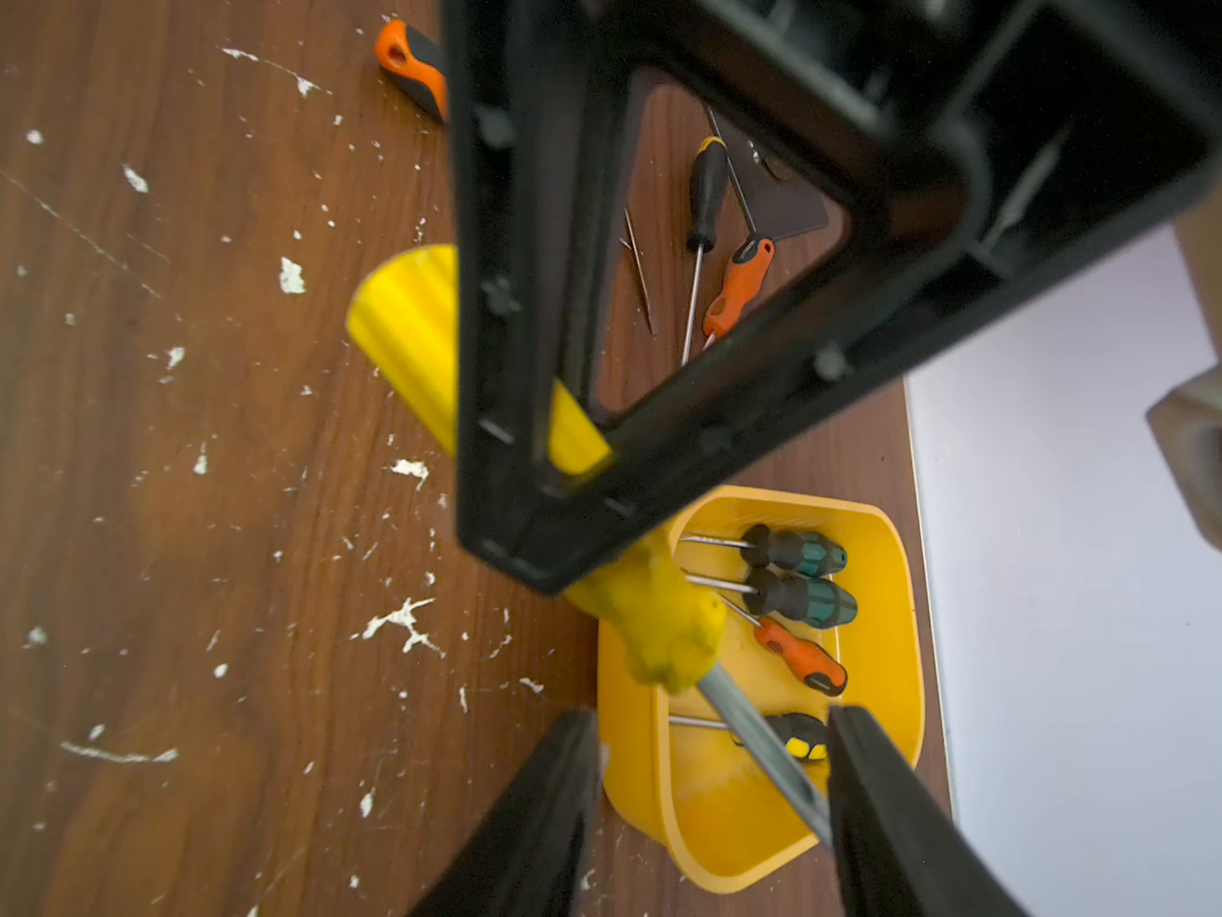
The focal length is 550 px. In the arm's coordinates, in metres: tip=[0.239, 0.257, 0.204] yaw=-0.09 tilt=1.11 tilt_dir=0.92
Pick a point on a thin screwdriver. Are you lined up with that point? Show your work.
Thin screwdriver: at (705, 220)
Spot straight below the gripper: (347, 703)
Gap right in the image ≈ 0.170 m
Gap up in the image ≈ 0.313 m
Image right, in the arm's axes = (cos(yaw), sin(yaw)) = (cos(-0.09), sin(-0.09)) = (0.996, -0.090)
Image up, in the arm's axes = (-sin(yaw), cos(yaw)) = (0.090, 0.996)
Move = gap right × image right + gap up × image up = 0.170 × (0.996, -0.090) + 0.313 × (0.090, 0.996) = (0.197, 0.296) m
Target = tip + move = (0.239, 0.257) + (0.197, 0.296) = (0.436, 0.553) m
Length of the move = √(0.197² + 0.296²) = 0.356 m
Lined up (within 0.02 m)? 0.356 ≥ 0.02, so no
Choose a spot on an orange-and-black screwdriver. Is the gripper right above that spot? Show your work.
Orange-and-black screwdriver: at (815, 668)
Spot straight below the gripper: (347, 703)
Gap right in the image ≈ 0.274 m
Gap up in the image ≈ 0.016 m
Image right, in the arm's axes = (cos(yaw), sin(yaw)) = (cos(-0.09), sin(-0.09)) = (0.996, -0.090)
Image up, in the arm's axes = (-sin(yaw), cos(yaw)) = (0.090, 0.996)
Move = gap right × image right + gap up × image up = 0.274 × (0.996, -0.090) + 0.016 × (0.090, 0.996) = (0.274, -0.009) m
Target = tip + move = (0.239, 0.257) + (0.274, -0.009) = (0.513, 0.248) m
Length of the move = √(0.274² + (-0.009)²) = 0.274 m
Lined up (within 0.02 m)? 0.274 ≥ 0.02, so no
